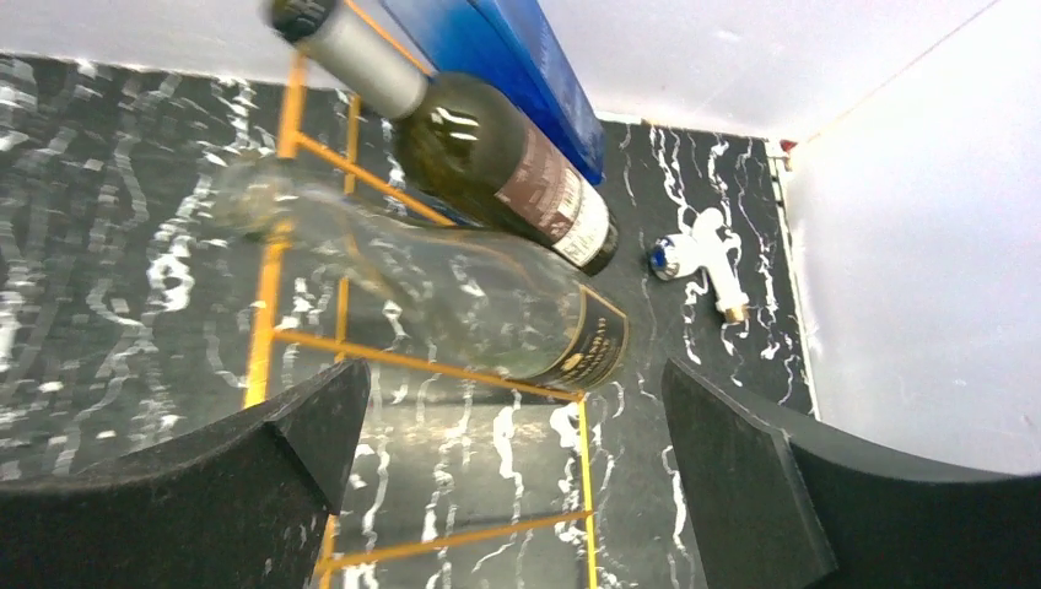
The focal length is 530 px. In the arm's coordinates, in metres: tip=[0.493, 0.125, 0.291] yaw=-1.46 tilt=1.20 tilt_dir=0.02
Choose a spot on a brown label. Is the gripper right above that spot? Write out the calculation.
Brown label: pixel (594, 352)
Going straight down, the gripper lands at: (438, 436)
Gap right in the image: about 0.087 m
Gap up in the image: about 0.045 m
Image right, in the arm's axes = (cos(yaw), sin(yaw)) = (cos(-1.46), sin(-1.46)) = (0.111, -0.994)
Image up, in the arm's axes = (-sin(yaw), cos(yaw)) = (0.994, 0.111)
Move = gap right * image right + gap up * image up = 0.087 * (0.111, -0.994) + 0.045 * (0.994, 0.111) = (0.054, -0.081) m
New position = tip + move = (0.493, 0.125) + (0.054, -0.081) = (0.547, 0.044) m
Distance to move = sqrt(0.054^2 + (-0.081)^2) = 0.097 m
Lined up (within 0.02 m)? 0.097 >= 0.02, so no
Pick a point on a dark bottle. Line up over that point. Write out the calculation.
Dark bottle: pixel (479, 158)
Going straight down, the gripper lands at: (438, 436)
Gap right in the image: about 0.004 m
Gap up in the image: about 0.131 m
Image right, in the arm's axes = (cos(yaw), sin(yaw)) = (cos(-1.46), sin(-1.46)) = (0.111, -0.994)
Image up, in the arm's axes = (-sin(yaw), cos(yaw)) = (0.994, 0.111)
Move = gap right * image right + gap up * image up = 0.004 * (0.111, -0.994) + 0.131 * (0.994, 0.111) = (0.131, 0.011) m
New position = tip + move = (0.493, 0.125) + (0.131, 0.011) = (0.624, 0.136) m
Distance to move = sqrt(0.131^2 + 0.011^2) = 0.131 m
Already lined up (within 0.02 m)? 0.131 >= 0.02, so no
